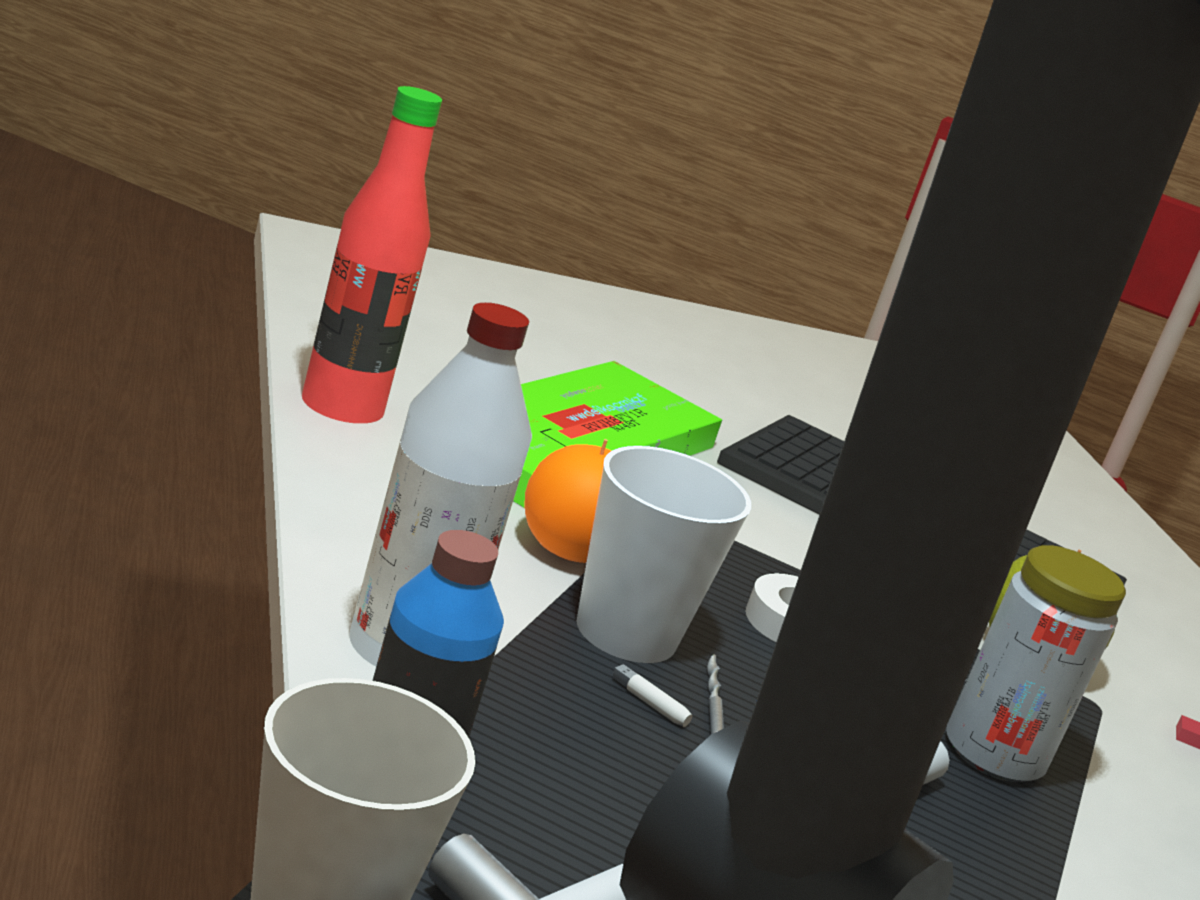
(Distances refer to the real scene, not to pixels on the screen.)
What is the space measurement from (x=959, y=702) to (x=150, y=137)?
3018mm

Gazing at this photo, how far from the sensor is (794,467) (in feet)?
4.288

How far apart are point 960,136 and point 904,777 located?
181 millimetres

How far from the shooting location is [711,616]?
42.84 inches

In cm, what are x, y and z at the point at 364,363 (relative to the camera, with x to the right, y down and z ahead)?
(-16.2, -6.0, 117.4)

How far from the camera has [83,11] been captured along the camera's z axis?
3.635 m

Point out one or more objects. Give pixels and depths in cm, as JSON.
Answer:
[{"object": "jar", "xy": [1035, 663], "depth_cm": 97.2}]

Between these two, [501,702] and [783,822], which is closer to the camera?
[783,822]

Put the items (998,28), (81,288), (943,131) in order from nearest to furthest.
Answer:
(998,28)
(943,131)
(81,288)

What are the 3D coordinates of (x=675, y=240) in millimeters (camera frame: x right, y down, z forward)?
(148, -411, 3340)

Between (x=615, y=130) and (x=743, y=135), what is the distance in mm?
257

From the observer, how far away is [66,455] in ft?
8.413

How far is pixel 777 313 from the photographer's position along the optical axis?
3314 mm

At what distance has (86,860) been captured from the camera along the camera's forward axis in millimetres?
1802

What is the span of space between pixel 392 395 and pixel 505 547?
0.213m

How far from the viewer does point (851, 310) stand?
3.263m

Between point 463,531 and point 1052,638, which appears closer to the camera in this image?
point 463,531

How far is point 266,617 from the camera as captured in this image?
2322 millimetres
